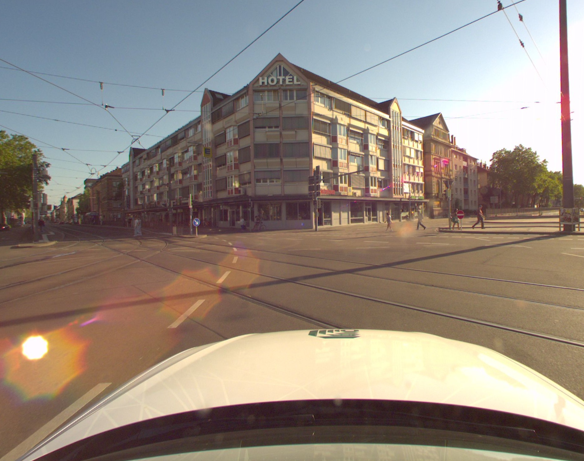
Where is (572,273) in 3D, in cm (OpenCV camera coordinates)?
(661, 101, 654)

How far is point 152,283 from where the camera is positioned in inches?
315

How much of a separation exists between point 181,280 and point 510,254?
1015 centimetres

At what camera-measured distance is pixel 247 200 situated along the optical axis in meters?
35.3

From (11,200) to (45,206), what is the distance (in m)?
53.3

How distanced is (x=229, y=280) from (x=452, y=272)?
5.68 meters

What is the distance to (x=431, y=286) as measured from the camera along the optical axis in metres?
6.25

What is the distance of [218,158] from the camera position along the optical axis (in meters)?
42.7

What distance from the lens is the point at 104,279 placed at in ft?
29.8

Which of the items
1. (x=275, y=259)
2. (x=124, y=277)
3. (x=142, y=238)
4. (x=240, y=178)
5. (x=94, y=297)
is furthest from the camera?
(x=240, y=178)

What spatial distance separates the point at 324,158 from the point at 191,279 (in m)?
30.2

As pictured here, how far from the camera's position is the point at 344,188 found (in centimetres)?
3802

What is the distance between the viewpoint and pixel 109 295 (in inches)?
276

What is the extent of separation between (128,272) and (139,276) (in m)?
1.02

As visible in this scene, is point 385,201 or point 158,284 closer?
point 158,284

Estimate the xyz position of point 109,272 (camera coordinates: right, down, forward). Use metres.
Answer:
(-5.49, 1.24, 10.32)

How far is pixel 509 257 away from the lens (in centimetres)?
907

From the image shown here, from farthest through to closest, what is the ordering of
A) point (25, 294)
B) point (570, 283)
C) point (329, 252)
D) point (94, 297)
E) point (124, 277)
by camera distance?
1. point (329, 252)
2. point (124, 277)
3. point (25, 294)
4. point (94, 297)
5. point (570, 283)

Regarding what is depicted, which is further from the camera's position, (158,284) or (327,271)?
(327,271)

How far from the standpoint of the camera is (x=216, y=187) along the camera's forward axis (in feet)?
143

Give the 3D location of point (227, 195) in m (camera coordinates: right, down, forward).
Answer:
(-7.96, -4.50, 40.68)

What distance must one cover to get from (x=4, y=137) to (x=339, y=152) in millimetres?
67175

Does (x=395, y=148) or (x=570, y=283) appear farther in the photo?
(x=395, y=148)
